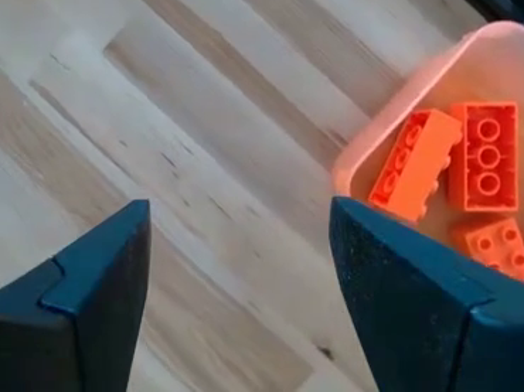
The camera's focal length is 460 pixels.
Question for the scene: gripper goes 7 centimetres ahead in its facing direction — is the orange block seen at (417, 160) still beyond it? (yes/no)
Yes.
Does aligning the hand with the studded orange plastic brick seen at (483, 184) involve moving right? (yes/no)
Yes.
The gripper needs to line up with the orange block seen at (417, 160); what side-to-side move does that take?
Right 11.3 centimetres.
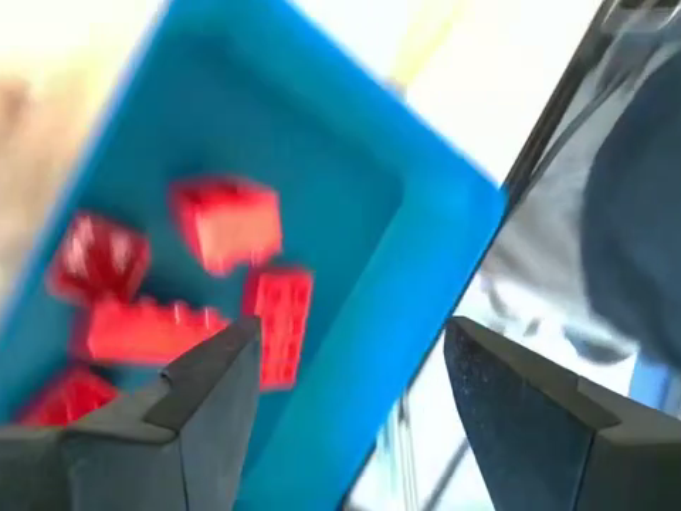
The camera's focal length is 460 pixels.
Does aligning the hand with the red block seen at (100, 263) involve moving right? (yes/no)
No.
